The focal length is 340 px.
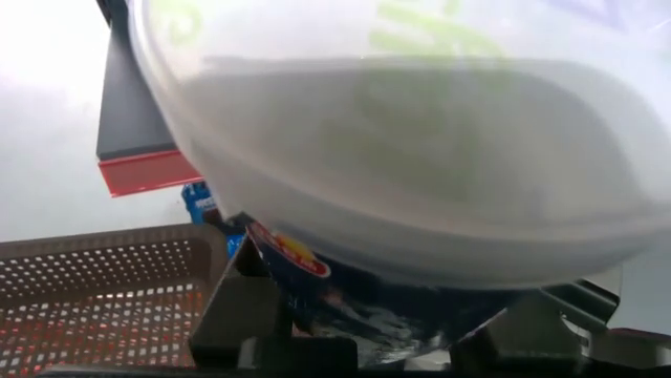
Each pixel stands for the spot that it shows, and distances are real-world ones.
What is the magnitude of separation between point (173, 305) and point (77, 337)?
101mm

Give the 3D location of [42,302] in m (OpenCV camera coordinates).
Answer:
(-0.326, 0.121, 0.380)

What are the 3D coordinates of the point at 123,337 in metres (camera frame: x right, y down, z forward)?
(-0.238, 0.160, 0.384)

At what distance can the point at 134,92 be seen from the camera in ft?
1.356

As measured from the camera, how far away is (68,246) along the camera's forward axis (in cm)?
34.3

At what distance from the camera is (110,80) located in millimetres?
414

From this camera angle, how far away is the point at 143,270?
0.384 metres

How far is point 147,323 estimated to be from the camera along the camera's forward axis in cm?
39.2

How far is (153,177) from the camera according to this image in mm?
379

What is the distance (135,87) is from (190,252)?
0.700 feet

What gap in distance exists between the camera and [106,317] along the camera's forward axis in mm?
390

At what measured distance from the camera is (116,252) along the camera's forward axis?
359mm

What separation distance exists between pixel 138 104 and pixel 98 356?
28.4 centimetres

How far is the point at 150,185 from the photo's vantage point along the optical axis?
383 millimetres

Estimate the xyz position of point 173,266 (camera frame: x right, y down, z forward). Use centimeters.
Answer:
(-18.4, 8.2, 39.0)
